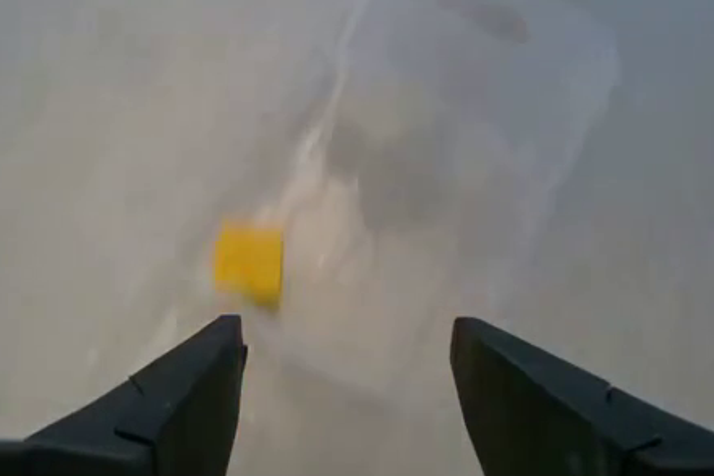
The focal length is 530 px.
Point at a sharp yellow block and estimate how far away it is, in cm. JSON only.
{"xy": [250, 245], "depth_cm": 23.3}
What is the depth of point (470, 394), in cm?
9.6
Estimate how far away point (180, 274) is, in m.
0.260
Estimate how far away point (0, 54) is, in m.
0.298
